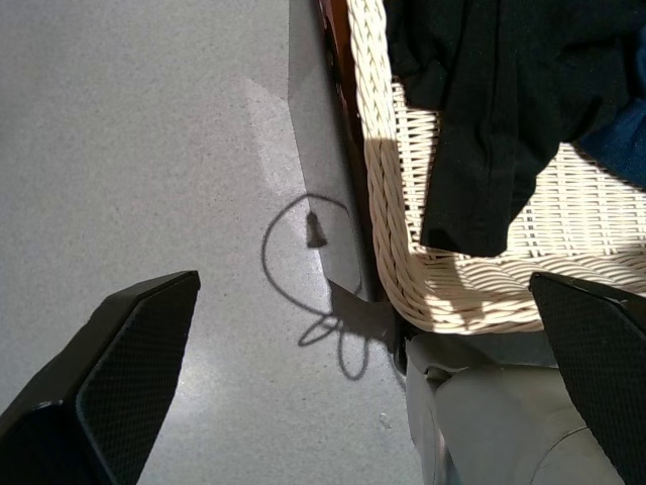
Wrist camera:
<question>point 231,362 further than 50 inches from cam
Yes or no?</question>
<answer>No.</answer>
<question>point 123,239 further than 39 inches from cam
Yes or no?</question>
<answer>No.</answer>
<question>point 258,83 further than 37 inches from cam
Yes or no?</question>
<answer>No.</answer>
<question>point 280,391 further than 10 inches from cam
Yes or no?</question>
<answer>Yes.</answer>
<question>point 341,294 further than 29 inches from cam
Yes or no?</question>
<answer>No.</answer>
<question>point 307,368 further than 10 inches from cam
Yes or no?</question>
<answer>Yes.</answer>
